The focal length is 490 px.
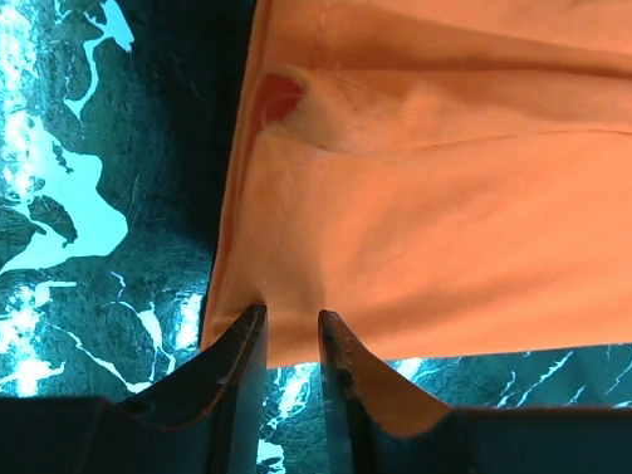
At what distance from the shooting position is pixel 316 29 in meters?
0.105

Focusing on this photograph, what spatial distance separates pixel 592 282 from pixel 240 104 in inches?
5.76

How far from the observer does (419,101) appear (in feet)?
0.374

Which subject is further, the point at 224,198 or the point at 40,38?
the point at 224,198

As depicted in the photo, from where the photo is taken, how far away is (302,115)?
4.38 inches

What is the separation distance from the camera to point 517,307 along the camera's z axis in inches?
7.00

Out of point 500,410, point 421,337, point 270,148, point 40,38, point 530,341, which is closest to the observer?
point 500,410

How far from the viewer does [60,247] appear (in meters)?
0.123

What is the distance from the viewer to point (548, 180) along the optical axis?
0.473ft

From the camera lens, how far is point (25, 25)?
93 mm

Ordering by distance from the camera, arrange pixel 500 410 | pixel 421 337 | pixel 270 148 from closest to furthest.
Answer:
pixel 500 410, pixel 270 148, pixel 421 337

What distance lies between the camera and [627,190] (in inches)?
6.14

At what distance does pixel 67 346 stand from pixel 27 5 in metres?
0.096

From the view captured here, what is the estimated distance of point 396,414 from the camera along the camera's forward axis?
0.234 feet

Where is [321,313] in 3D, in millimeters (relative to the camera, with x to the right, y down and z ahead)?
(1, 22, 139)

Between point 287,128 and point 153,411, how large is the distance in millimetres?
70

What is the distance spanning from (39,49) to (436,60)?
85 millimetres

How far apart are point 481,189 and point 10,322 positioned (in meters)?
0.138

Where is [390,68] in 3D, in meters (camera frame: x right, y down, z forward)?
(0.017, -0.039, 0.115)

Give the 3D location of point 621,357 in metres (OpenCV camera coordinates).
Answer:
(0.151, 0.060, 0.244)

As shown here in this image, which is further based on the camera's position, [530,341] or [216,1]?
[530,341]

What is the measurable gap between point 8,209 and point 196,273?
0.050 m

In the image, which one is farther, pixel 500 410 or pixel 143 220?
pixel 143 220
